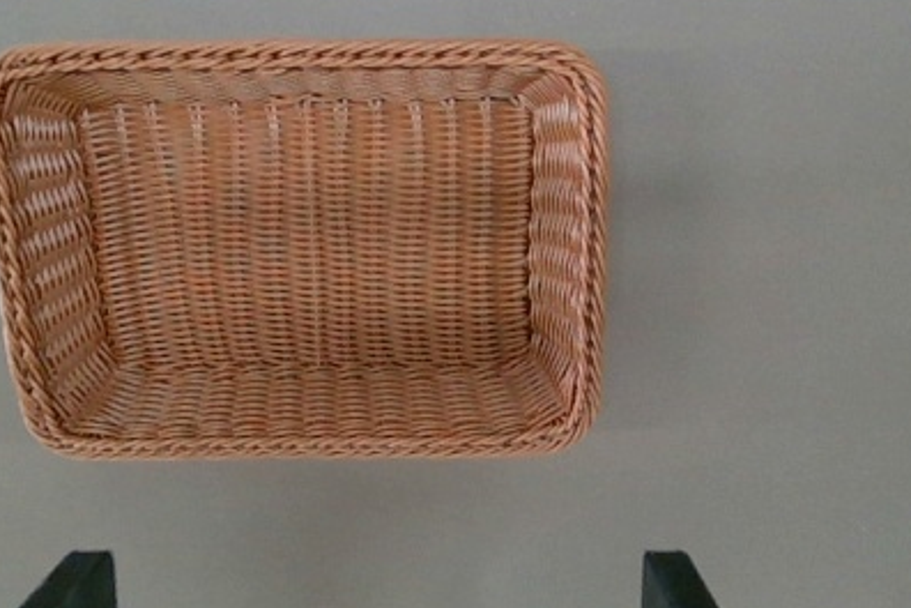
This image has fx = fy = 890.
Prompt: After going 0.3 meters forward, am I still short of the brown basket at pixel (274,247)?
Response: yes

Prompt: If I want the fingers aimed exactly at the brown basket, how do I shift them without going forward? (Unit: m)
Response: left by 0.092 meters, up by 0.019 meters

